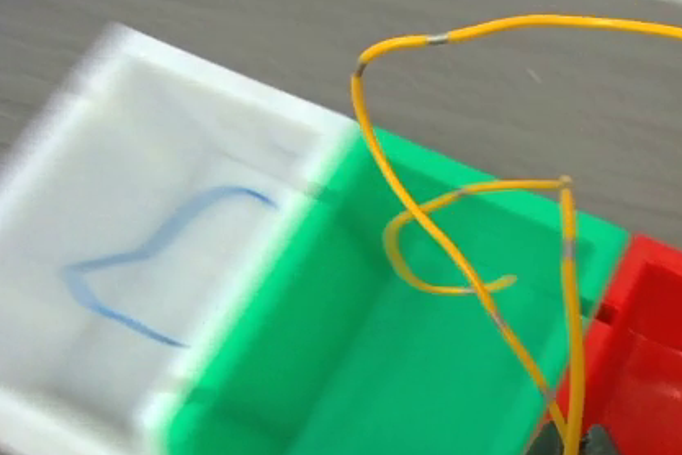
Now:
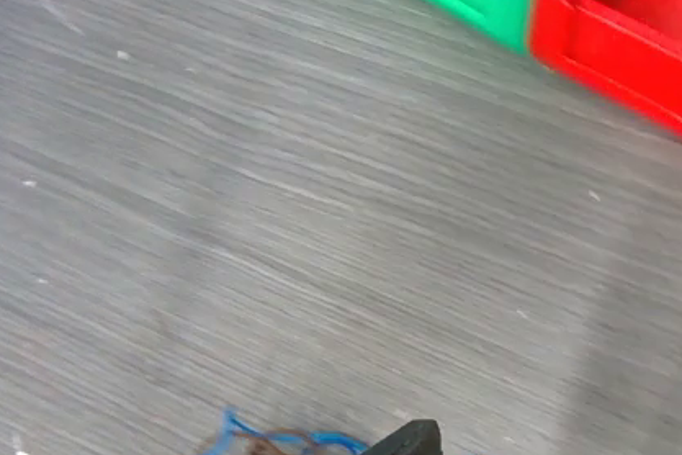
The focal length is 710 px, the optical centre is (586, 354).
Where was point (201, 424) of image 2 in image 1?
out of view
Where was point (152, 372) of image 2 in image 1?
out of view
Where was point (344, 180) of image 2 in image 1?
out of view
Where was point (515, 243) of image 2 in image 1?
out of view
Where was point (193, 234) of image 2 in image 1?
out of view
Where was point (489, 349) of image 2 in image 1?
out of view
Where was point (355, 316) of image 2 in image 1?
out of view
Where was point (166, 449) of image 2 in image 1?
out of view
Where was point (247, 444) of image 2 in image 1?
out of view
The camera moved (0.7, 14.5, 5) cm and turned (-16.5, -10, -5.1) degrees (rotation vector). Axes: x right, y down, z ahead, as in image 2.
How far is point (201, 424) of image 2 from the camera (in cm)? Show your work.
Match in image 1: out of view, so can't triangulate
Estimated depth ≈ 30.1 cm
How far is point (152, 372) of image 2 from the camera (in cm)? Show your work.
Match in image 1: out of view, so can't triangulate
Estimated depth ≈ 30.6 cm
